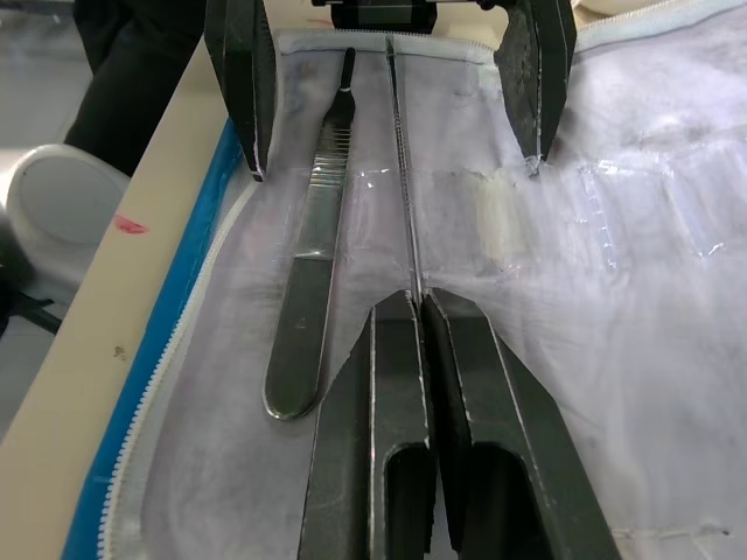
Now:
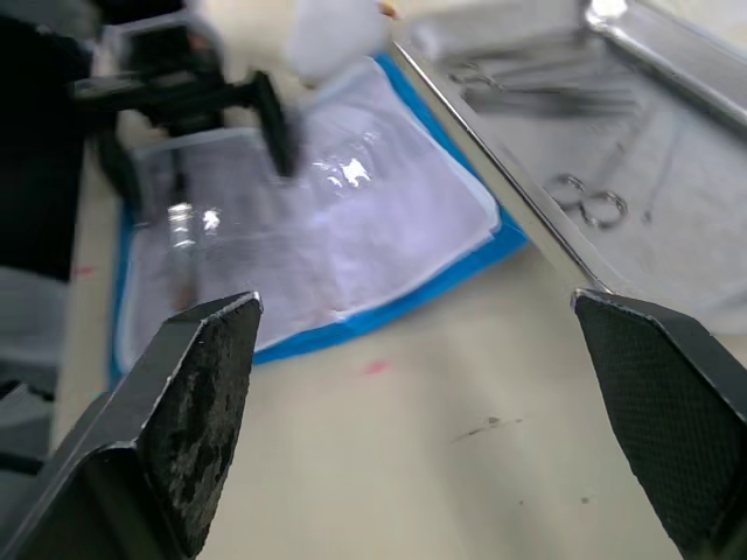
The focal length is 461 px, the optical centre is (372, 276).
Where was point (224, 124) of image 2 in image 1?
[435, 30]
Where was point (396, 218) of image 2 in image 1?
out of view
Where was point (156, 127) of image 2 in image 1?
[322, 6]
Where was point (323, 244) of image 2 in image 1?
[605, 338]
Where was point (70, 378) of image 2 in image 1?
[17, 464]
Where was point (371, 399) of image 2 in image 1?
out of view
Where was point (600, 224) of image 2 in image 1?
out of view
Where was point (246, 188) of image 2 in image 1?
[457, 157]
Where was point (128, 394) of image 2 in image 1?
on the gripper
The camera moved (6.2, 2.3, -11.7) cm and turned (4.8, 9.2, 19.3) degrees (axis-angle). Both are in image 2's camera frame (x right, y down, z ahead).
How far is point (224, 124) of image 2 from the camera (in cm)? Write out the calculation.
Same point in image 1: (435, 30)
Lens distortion: small
Corrected for the turn = (435, 30) rotated by (-4.8, -9.2, -19.3) degrees = (286, 81)
Shift in x = 286 - 224 = 62 px
Pixels from centre = 286 - 372 = -86 px
Depth = (focal length * move right - pixels from centre * move ahead) / shift = (461 * 6.2 - (-86) * (-11.7)) / 62 = (2858.2 - 1006.2) / 62 = 1852 / 62 = 29.9 cm
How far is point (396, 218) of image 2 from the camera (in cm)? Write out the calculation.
Same point in image 1: out of view, so can't triangulate
Depth by eye: about 22.3 cm
